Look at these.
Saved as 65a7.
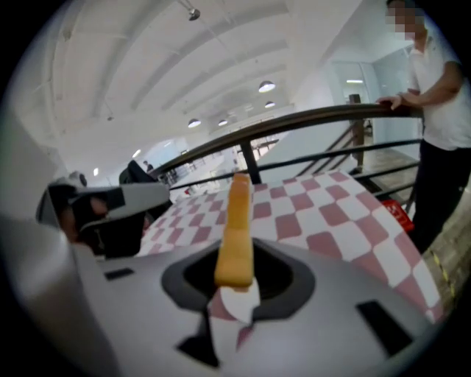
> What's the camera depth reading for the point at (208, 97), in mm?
Roughly 3876mm.
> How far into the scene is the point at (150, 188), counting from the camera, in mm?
It's 107mm away.
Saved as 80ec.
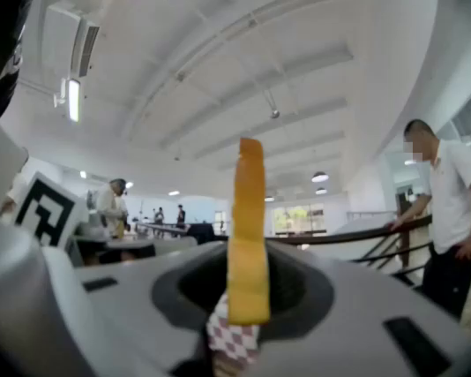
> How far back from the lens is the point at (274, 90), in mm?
It's 2133mm away.
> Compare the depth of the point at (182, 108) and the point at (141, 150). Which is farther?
The point at (141, 150) is further.
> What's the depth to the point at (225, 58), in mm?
The point at (225, 58) sits about 1516mm away.
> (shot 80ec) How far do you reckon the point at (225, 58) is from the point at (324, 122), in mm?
Best guess: 2825mm.
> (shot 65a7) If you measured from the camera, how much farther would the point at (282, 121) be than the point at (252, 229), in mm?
My estimate is 131mm.
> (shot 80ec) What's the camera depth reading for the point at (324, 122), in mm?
It's 2809mm away.
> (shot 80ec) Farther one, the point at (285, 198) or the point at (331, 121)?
It's the point at (285, 198).
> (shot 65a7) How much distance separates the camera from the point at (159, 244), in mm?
It's 358mm away.
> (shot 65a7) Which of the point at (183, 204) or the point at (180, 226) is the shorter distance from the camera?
The point at (180, 226) is closest.
